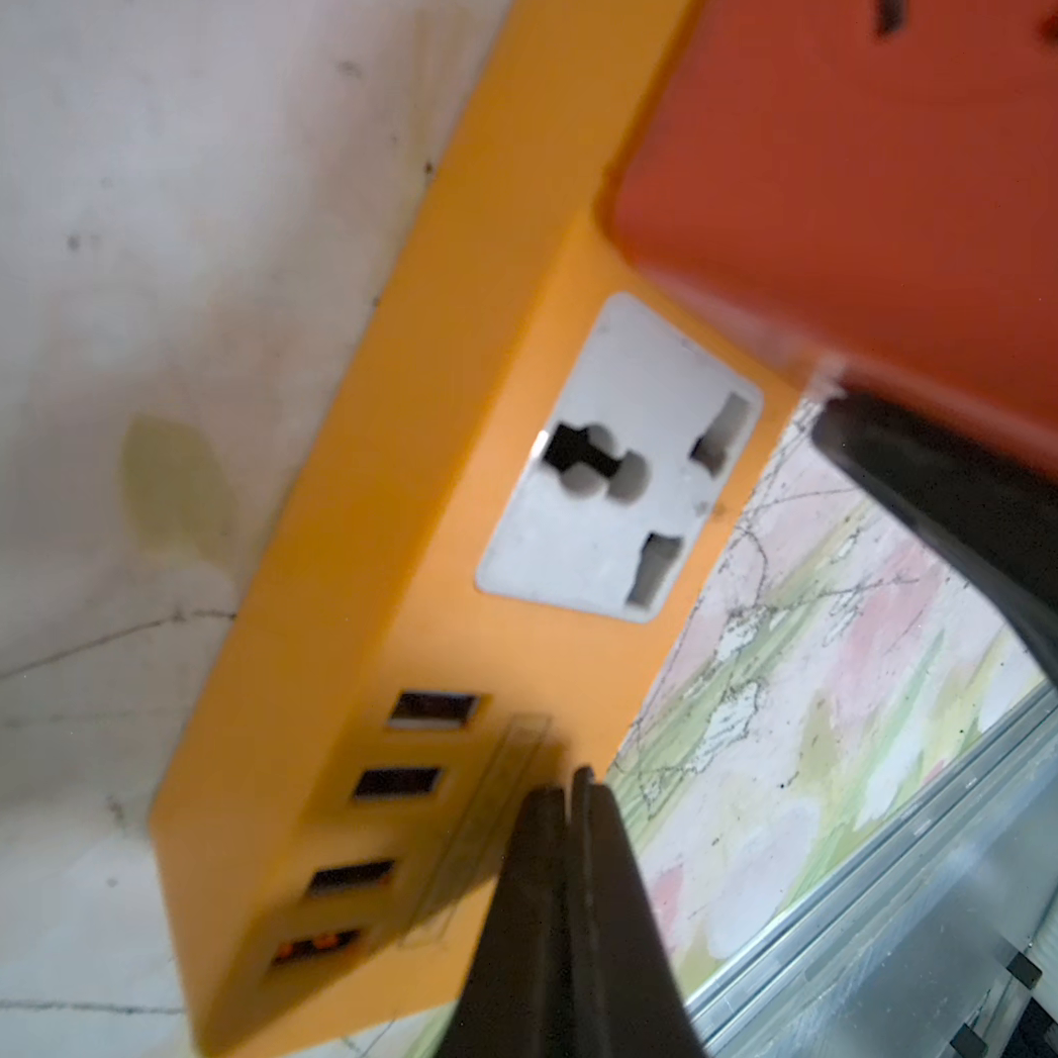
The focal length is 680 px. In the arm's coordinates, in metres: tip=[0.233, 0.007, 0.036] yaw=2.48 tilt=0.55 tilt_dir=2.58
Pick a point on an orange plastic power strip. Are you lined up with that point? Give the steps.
Orange plastic power strip: at (399, 697)
Where the gripper would land: (467, 677)
Error right in the image ≈ -0.020 m
Error up in the image ≈ 0.031 m, after correcting for the viewing angle (in raw pixels, the point is below the landing spot)
Image right, in the arm's axes = (cos(yaw), sin(yaw)) = (cos(2.48), sin(2.48)) = (-0.789, 0.614)
Image up, in the arm's axes = (-sin(yaw), cos(yaw)) = (-0.614, -0.789)
Move = error right * image right + error up * image up = -0.020 * (-0.789, 0.614) + 0.031 * (-0.614, -0.789) = (-0.003, -0.037) m
Goal = tip + move = (0.233, 0.007) + (-0.003, -0.037) = (0.230, -0.030) m
Length of the move = sqrt((-0.003)^2 + (-0.037)^2) = 0.037 m
Lined up (within 0.02 m)? 0.037 >= 0.02, so no
